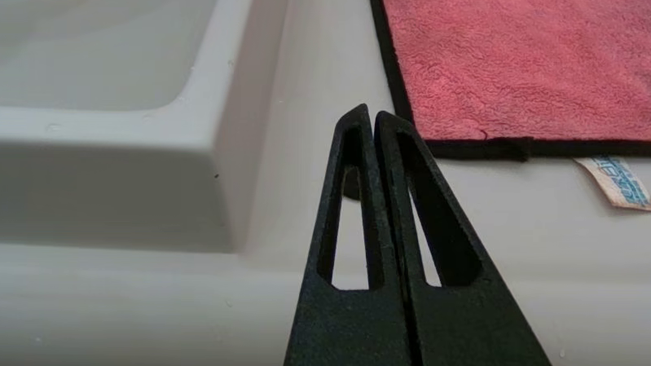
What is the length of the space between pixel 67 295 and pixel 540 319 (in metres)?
0.159

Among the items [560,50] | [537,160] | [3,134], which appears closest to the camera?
[3,134]

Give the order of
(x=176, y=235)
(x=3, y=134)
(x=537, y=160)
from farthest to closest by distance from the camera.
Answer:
(x=537, y=160) > (x=176, y=235) > (x=3, y=134)

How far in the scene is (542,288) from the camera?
181 millimetres

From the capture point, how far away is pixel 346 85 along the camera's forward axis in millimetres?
268

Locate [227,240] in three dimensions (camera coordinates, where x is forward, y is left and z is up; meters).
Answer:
(0.192, 0.035, -0.020)

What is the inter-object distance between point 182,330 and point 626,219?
176mm

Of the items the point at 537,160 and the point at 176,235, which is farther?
the point at 537,160

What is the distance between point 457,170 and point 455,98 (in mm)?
44

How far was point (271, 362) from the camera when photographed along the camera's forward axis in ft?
0.579

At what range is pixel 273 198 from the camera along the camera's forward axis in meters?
0.221

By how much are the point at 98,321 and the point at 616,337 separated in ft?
0.559

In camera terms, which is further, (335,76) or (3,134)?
(335,76)

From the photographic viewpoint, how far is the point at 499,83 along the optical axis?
0.261m

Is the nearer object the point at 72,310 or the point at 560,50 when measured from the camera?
the point at 72,310

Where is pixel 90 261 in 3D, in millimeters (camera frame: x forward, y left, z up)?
(190, 83, -27)

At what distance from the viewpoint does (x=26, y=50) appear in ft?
1.182

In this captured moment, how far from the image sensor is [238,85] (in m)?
0.196

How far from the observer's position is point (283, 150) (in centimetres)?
23.8

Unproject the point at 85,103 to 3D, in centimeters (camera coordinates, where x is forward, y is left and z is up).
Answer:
(30.0, 13.7, 4.6)

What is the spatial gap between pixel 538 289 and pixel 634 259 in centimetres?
4.9

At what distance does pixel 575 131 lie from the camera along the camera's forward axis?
238 mm

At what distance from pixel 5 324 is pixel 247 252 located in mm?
82
